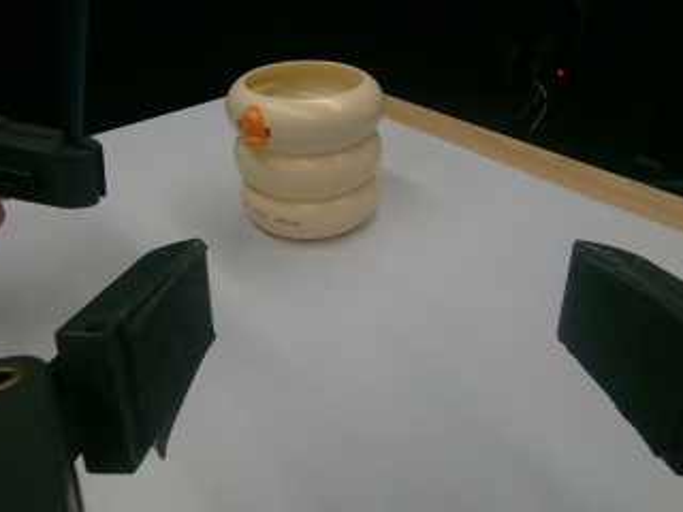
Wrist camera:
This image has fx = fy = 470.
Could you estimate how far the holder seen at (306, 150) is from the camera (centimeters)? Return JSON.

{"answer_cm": 27.8}

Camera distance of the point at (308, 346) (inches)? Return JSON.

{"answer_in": 9.8}

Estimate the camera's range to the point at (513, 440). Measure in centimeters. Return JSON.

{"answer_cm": 20.6}

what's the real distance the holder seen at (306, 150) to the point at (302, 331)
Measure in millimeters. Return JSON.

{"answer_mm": 107}

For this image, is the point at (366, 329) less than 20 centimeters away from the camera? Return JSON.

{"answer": false}

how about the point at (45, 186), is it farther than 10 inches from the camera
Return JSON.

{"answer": false}

